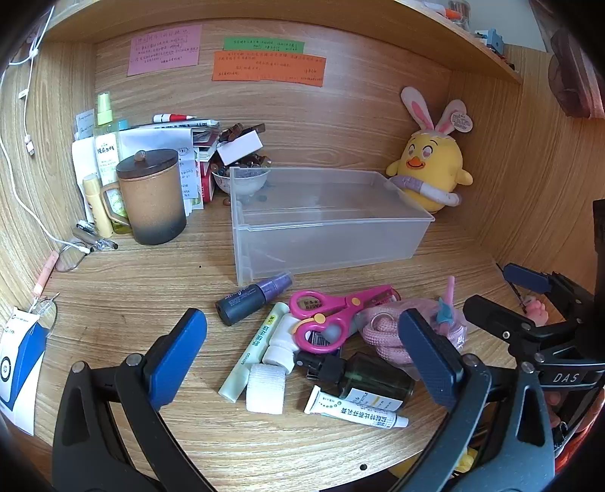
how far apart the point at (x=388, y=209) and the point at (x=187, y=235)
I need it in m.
About 0.324 meters
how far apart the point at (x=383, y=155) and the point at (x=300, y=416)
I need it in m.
About 0.532 meters
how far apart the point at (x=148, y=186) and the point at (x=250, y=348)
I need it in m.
About 0.216 meters
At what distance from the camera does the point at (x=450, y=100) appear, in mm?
About 400 millimeters
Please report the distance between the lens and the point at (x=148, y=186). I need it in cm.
About 22.8 centimeters
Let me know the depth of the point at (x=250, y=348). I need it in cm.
About 17.8 centimeters
